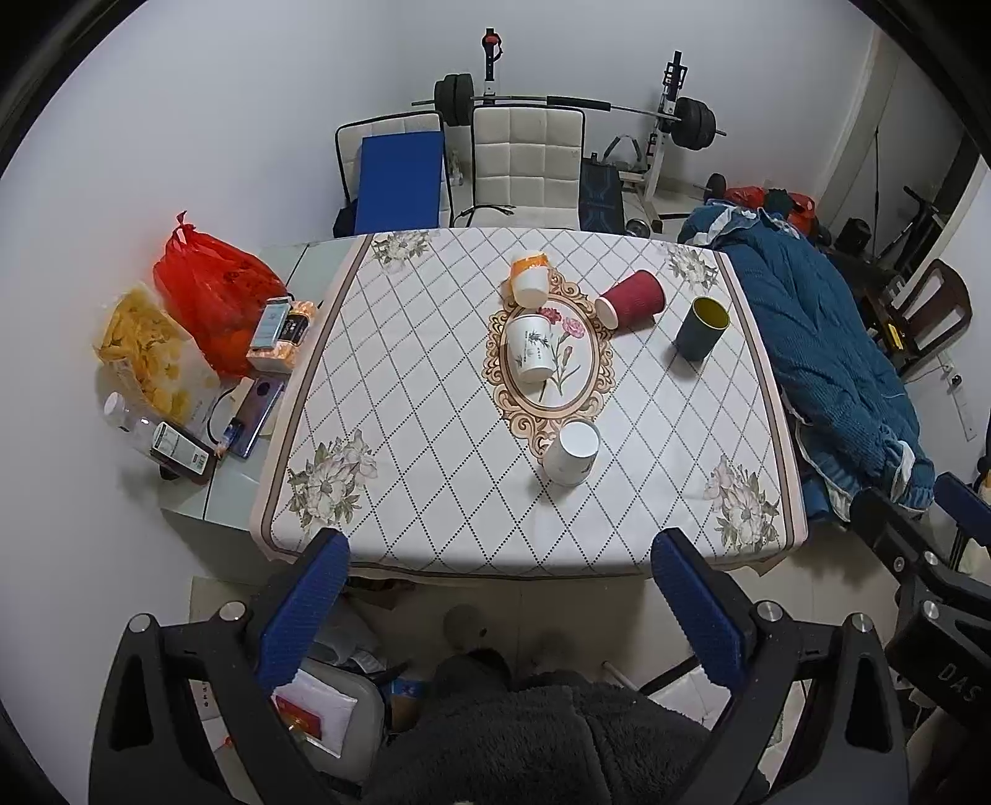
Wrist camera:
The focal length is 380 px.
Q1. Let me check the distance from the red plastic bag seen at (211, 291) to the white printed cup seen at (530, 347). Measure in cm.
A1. Around 61 cm.

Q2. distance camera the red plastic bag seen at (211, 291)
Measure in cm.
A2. The red plastic bag seen at (211, 291) sits about 54 cm away.

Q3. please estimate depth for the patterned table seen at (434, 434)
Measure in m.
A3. I'd say 0.58 m.

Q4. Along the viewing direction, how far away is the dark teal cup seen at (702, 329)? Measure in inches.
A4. 22 in from the camera.

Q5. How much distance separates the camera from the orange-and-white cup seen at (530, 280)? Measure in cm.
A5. The camera is 64 cm from the orange-and-white cup seen at (530, 280).

